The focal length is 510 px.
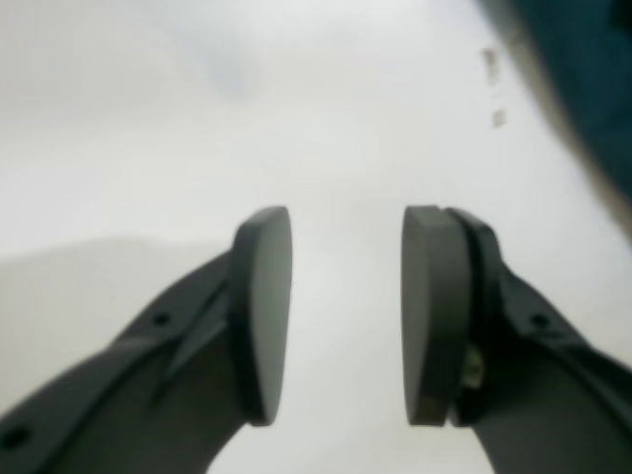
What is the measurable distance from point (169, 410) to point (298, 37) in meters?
0.105

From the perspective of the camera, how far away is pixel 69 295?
0.140m

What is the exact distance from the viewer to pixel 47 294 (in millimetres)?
140

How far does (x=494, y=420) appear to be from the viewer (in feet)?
0.285

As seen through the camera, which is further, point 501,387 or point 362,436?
point 362,436

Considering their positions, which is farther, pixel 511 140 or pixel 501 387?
pixel 511 140

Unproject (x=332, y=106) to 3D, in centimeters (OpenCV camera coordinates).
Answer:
(0.5, -3.6, 14.5)

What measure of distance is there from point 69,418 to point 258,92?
0.332 ft

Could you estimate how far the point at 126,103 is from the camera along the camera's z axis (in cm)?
13.8

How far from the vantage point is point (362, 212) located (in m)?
0.150

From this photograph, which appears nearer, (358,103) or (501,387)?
(501,387)

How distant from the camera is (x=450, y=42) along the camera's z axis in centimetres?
14.8

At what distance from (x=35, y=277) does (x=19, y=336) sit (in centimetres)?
1.7

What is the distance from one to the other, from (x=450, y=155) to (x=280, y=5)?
0.063 m

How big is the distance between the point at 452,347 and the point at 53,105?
114 millimetres

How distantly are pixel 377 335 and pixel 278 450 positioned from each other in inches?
1.82

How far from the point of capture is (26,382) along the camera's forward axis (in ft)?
0.463

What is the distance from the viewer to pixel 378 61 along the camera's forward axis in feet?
0.478

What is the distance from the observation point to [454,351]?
0.268 feet

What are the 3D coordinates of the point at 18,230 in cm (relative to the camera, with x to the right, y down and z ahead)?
(-7.5, -0.1, 13.7)

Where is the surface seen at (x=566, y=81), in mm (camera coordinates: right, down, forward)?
(75, -47, 150)
